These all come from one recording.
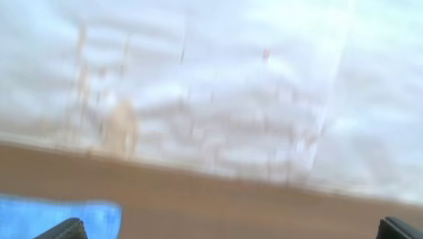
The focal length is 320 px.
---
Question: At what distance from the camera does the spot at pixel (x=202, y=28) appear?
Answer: 592 mm.

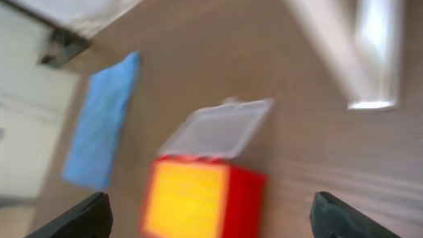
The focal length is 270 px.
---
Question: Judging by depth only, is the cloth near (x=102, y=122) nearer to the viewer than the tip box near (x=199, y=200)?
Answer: No.

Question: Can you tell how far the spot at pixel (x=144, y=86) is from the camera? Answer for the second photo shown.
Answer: 546 mm.

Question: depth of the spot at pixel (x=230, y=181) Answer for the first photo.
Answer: 641 mm.

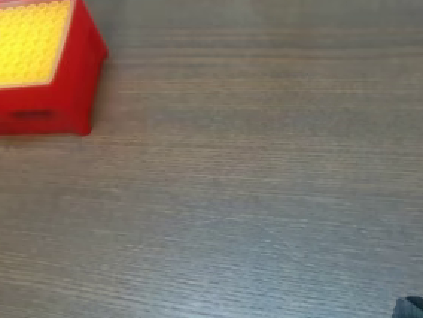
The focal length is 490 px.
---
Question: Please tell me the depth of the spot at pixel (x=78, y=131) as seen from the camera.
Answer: 340 mm.

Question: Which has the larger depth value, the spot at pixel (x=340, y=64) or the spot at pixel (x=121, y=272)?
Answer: The spot at pixel (x=340, y=64).

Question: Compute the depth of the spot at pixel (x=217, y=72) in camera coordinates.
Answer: 349 mm.

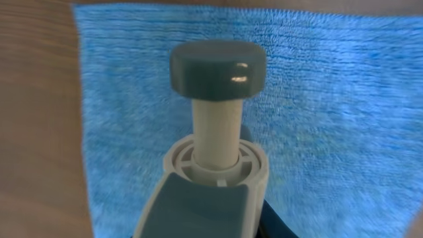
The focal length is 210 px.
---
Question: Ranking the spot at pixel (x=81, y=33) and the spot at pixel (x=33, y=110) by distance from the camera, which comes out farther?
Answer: The spot at pixel (x=33, y=110).

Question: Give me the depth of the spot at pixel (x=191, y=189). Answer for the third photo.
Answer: 307 mm.

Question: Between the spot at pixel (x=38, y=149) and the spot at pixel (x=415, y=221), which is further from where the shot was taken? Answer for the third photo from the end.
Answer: The spot at pixel (x=38, y=149).

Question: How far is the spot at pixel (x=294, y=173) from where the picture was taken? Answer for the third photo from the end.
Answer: 253 mm.

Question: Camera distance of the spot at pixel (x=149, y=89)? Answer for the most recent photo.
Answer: 192 mm.

